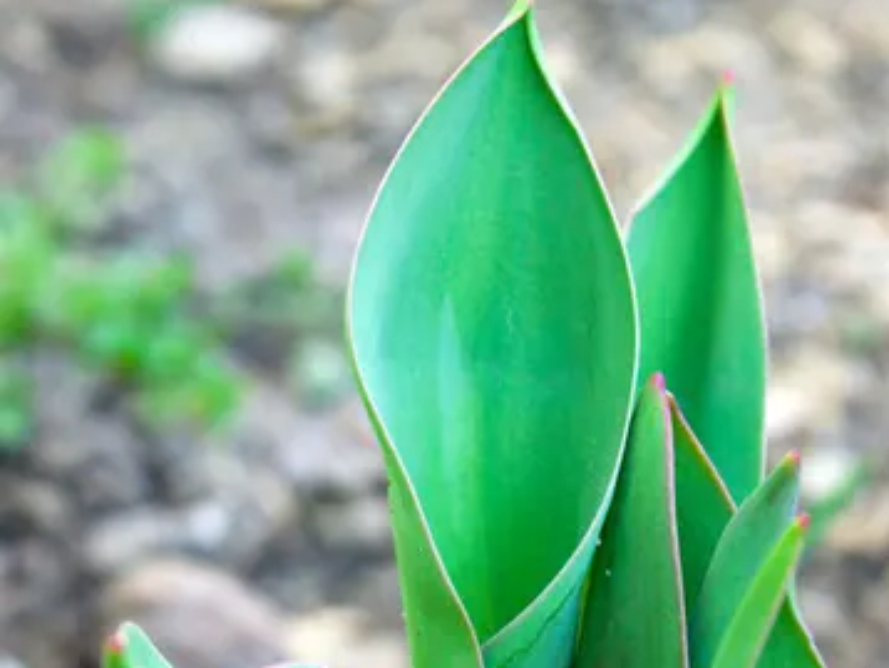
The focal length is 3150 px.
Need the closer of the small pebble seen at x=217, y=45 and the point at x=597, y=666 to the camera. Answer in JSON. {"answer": "point at x=597, y=666"}
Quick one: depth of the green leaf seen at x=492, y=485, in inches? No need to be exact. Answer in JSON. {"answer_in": 15}
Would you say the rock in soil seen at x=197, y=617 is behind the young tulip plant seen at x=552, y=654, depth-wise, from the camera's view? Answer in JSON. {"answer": true}
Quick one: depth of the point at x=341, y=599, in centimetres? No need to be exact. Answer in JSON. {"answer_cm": 63}
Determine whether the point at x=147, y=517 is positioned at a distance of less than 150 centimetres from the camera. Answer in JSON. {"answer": true}
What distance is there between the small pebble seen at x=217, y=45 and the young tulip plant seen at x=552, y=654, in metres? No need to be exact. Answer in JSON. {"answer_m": 0.48}
